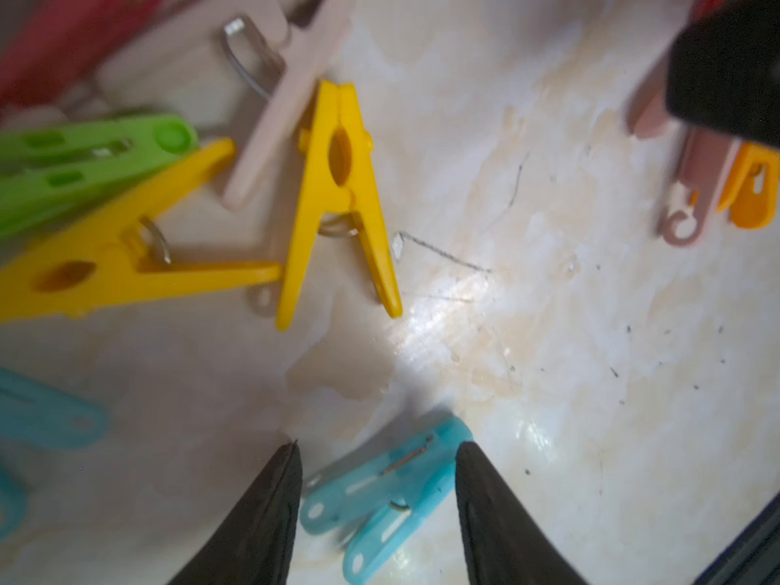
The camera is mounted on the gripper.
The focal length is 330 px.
How far does the yellow clothespin at (339, 184) sit to either side of the jaws? Tell me briefly. Best guess: 0.3 inches left.
how far is the yellow clothespin at (339, 184) in front of gripper along the direction its pointing
Tell me briefly. 0.8 inches ahead.
